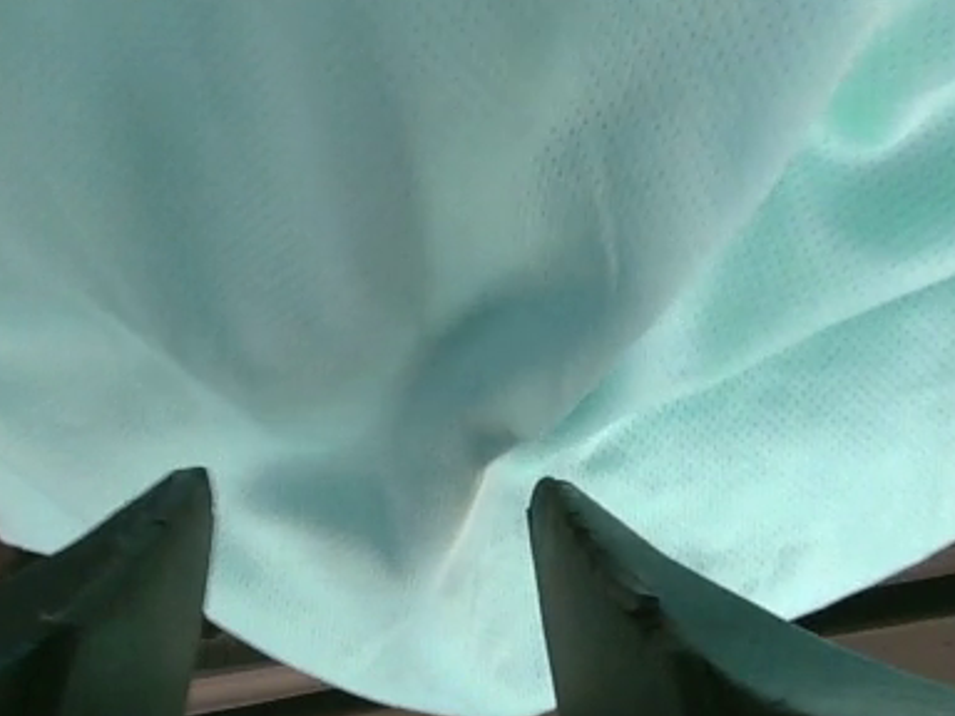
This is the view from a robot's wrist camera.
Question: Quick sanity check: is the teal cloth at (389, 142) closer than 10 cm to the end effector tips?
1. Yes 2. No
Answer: 1

